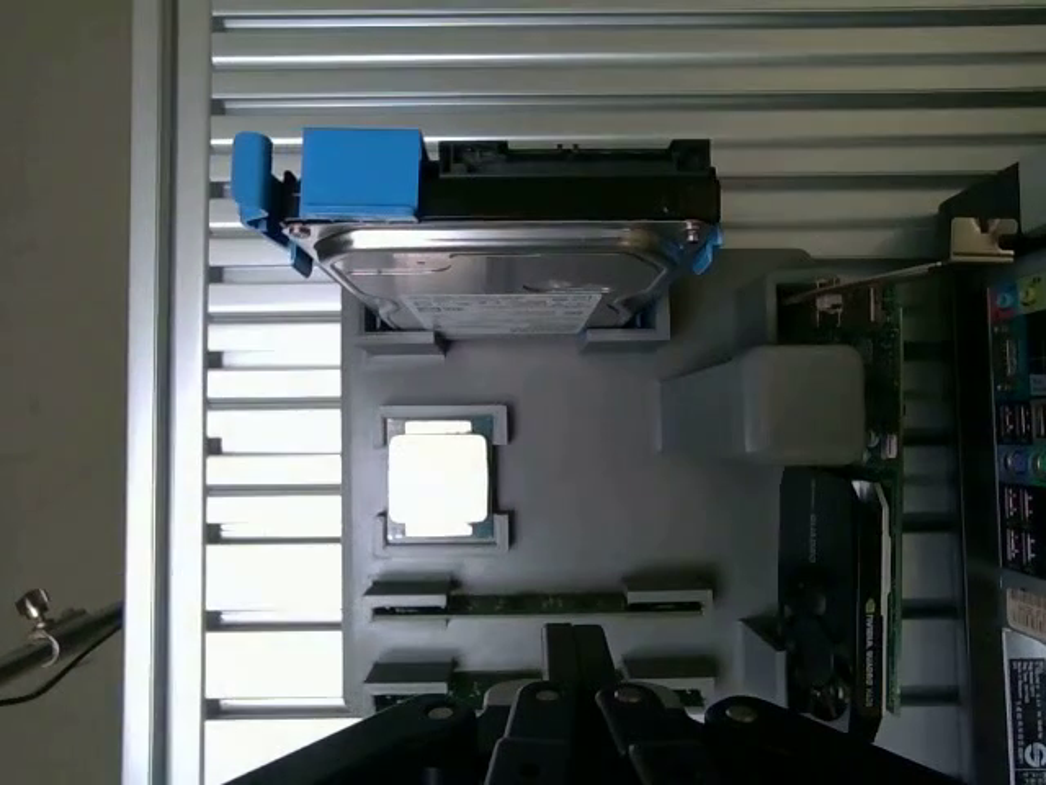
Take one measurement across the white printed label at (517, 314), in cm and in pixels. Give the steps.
True span ~ 6.2 cm
Edges: (416, 316), (592, 313)
Span in pixels = sqrt((592 - 416)**2 + (316 - 313)**2) = 176 px
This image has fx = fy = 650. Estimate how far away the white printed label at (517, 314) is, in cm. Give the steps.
Distance from the camera = focal length * true span / span in pixels = 650 * 6.2 / 176 = 22.9 cm
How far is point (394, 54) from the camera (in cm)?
30.6
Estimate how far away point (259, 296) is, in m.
0.299
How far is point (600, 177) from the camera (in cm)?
14.5
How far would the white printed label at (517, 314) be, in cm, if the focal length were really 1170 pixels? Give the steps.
Distance from the camera = focal length * true span / span in pixels = 1170 * 6.2 / 176 = 41.2 cm
